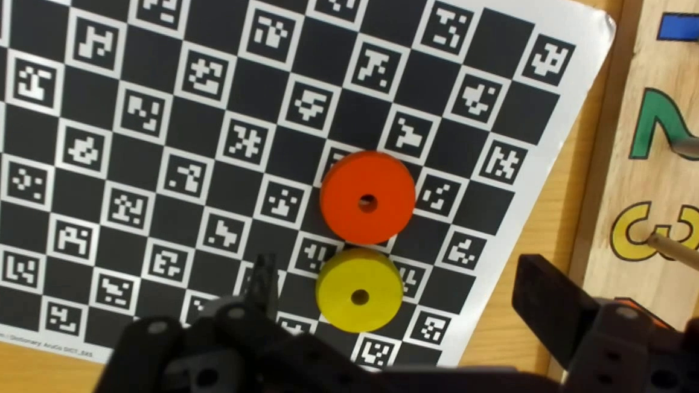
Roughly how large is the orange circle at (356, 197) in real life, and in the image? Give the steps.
Real size ≈ 3.6 cm
Opposite edges: (320, 197), (414, 197)
Size in pixels = 414 − 320 = 94 px
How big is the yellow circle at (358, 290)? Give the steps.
Real size ≈ 3.6 cm
Opposite edges: (315, 290), (402, 290)
Size in pixels = 402 − 315 = 87 px
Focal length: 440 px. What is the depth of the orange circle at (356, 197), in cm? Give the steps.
Depth = focal length × real size ÷ size in pixels = 440 × 3.6 ÷ 94 = 16.9 cm
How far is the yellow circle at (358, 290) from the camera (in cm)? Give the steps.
Depth = focal length × real size ÷ size in pixels = 440 × 3.6 ÷ 87 = 18.2 cm
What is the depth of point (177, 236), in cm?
18.6
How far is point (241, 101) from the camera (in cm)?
16.8
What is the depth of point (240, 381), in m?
0.12
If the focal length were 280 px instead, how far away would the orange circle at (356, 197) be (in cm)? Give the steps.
Depth = focal length × real size ÷ size in pixels = 280 × 3.6 ÷ 94 = 10.7 cm
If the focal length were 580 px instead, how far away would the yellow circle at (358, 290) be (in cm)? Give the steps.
Depth = focal length × real size ÷ size in pixels = 580 × 3.6 ÷ 87 = 24.0 cm
